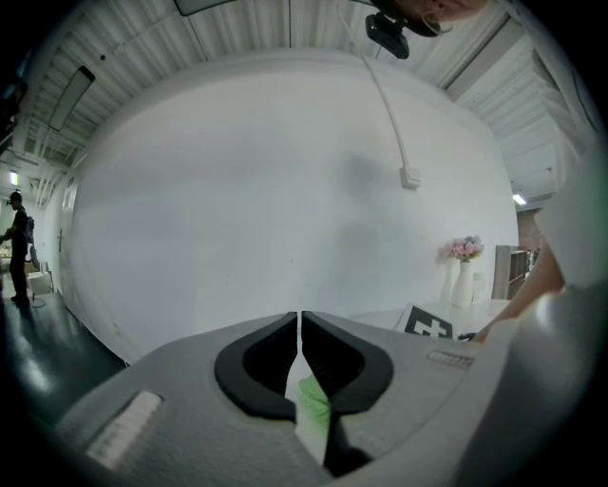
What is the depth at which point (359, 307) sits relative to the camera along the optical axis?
1.679ft

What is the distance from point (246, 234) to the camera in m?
0.52

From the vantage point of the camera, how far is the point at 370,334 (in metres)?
0.07

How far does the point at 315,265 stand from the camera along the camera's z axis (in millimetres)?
520

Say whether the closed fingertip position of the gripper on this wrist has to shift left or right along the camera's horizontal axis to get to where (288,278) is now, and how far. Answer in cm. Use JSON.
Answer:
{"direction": "left", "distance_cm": 5.6}

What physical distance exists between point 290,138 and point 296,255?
1.635 ft

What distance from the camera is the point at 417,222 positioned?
0.54 meters

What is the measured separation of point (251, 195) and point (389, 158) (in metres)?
0.64

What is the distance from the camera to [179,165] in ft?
1.71

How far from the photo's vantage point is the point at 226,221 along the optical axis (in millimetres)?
518

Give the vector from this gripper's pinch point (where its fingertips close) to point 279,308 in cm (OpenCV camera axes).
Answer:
(-8.9, 19.8, 39.6)

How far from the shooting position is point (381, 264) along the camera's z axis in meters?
0.53

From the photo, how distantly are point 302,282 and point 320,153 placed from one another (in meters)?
0.53

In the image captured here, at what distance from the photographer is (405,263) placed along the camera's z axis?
52.9cm

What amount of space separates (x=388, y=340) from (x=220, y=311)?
617mm

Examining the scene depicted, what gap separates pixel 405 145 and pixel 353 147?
0.31 m

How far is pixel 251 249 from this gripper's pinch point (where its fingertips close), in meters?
0.45

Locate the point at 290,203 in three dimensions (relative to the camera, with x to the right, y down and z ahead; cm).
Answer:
(-4.2, -14.6, 52.8)

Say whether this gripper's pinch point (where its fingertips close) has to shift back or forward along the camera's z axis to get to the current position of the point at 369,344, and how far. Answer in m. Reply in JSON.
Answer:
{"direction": "back", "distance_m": 0.051}

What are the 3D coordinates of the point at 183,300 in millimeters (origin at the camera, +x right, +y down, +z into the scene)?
(-512, 255, 495)

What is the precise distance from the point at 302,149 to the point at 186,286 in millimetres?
760

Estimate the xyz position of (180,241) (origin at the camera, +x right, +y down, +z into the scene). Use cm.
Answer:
(-51.6, -0.2, 50.9)
